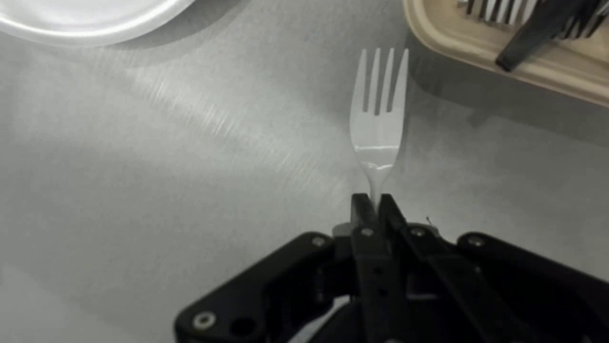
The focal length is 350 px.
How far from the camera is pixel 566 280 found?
99mm

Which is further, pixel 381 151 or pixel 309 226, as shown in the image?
pixel 309 226

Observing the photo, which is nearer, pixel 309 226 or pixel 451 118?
pixel 451 118

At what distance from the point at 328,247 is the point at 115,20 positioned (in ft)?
0.54

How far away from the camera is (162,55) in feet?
0.68

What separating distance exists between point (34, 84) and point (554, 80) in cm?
28.5

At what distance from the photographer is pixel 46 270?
27.6 centimetres

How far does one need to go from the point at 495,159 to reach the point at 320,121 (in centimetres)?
11.0

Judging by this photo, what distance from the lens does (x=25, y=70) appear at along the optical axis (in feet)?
0.71

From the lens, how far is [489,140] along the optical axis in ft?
0.69

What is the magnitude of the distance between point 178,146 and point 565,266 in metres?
0.21

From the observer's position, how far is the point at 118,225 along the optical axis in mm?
254

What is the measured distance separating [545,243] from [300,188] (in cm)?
16.8

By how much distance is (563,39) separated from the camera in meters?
0.17

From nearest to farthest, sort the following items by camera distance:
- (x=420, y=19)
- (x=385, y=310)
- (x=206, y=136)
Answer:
(x=385, y=310)
(x=420, y=19)
(x=206, y=136)

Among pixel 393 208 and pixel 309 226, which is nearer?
pixel 393 208

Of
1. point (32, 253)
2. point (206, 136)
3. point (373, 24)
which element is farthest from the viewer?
point (32, 253)

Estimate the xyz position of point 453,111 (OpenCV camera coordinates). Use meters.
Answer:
(0.087, -0.036, 0.206)

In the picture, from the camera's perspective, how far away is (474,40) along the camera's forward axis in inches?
5.88

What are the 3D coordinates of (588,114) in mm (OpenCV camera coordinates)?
(162, -33, 201)

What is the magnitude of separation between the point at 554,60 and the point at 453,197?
94mm

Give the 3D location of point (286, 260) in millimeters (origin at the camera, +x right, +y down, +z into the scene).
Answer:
(-6, 28, 110)

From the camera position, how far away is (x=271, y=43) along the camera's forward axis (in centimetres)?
19.9
